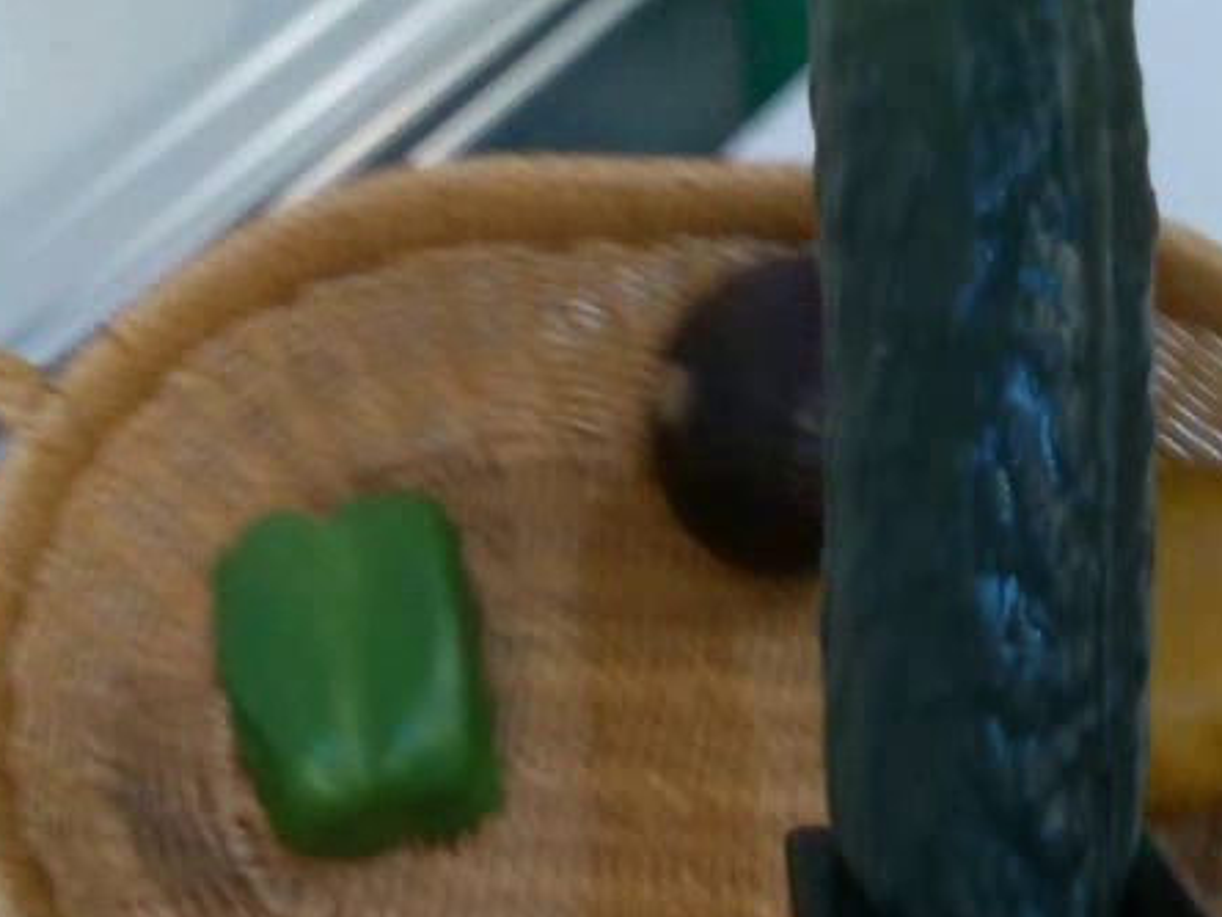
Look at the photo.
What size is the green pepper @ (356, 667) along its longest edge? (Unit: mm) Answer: Roughly 84 millimetres.
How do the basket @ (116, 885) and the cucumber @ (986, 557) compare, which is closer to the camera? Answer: The cucumber.
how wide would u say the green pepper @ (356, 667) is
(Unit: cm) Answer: Roughly 6.0 centimetres.
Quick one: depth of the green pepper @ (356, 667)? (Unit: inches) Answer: Roughly 15.3 inches.
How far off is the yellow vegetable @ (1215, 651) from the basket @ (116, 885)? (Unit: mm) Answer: Roughly 267 millimetres.
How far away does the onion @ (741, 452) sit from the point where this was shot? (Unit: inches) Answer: Roughly 16.1 inches.
